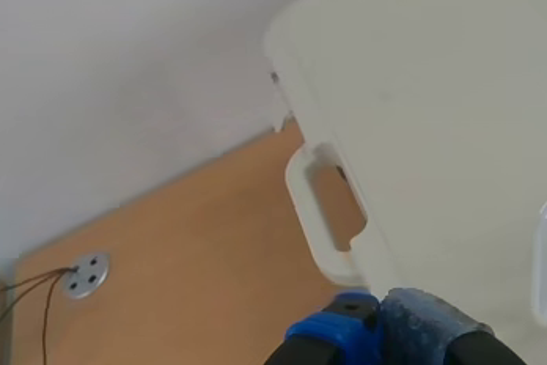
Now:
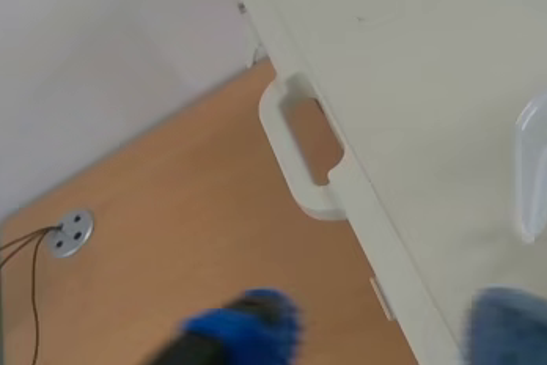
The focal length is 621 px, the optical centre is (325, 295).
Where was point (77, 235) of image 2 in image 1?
[92, 278]
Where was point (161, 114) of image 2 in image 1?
[184, 166]
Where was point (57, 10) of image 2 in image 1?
[95, 64]
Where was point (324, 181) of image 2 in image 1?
[346, 248]
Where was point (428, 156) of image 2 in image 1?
[448, 233]
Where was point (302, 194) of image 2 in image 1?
[324, 258]
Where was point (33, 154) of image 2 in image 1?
[57, 197]
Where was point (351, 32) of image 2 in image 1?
[379, 108]
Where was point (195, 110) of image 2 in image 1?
[218, 166]
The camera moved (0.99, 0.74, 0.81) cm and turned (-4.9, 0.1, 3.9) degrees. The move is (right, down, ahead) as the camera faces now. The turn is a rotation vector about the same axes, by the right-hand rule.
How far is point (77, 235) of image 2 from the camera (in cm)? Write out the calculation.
Same point in image 1: (92, 278)
Lens distortion: small
Corrected for the turn = (92, 278) rotated by (4.9, -0.1, -3.9) degrees = (87, 241)
Shift in x = 87 - 77 = 10 px
Pixels from centre = 87 - 325 = -238 px
Depth = (focal length × move right - pixels from centre × move ahead) / shift = (621 × 0.99 - (-238) × 0.81) / 10 = (614.79 - (-192.78)) / 10 = 807.57 / 10 = 80.8 cm
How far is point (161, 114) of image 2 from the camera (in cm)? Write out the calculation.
Same point in image 1: (184, 166)
Lens distortion: small
Corrected for the turn = (184, 166) rotated by (4.9, -0.1, -3.9) degrees = (169, 120)
Shift in x = 169 - 161 = 8 px, too small to triangulate
Depth by eye ≈ 84.3 cm
